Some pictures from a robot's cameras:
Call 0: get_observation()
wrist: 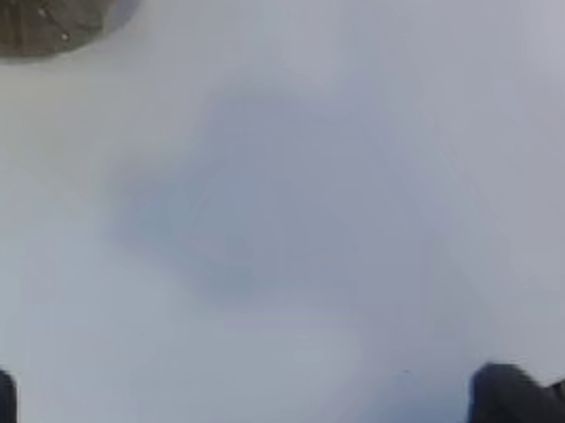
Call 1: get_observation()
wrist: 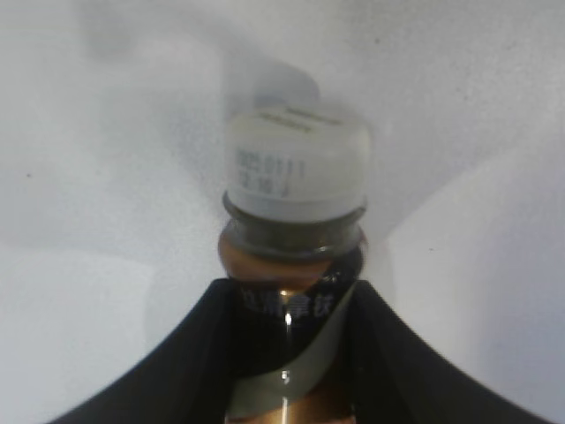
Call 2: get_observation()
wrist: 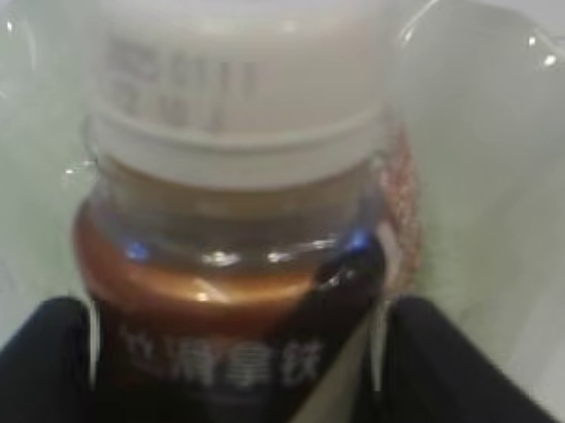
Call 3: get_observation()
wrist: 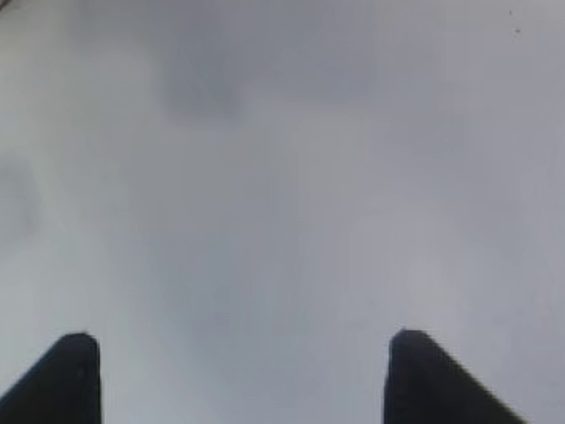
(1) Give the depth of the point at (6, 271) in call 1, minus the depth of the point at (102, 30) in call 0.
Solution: -15.3 centimetres.
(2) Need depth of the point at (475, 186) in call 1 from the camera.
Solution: 12.3 centimetres.
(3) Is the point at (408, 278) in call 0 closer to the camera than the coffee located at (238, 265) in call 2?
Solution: No.
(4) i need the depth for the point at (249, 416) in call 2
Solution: 10.5 centimetres.
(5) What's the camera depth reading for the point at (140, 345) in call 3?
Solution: 24.0 centimetres.
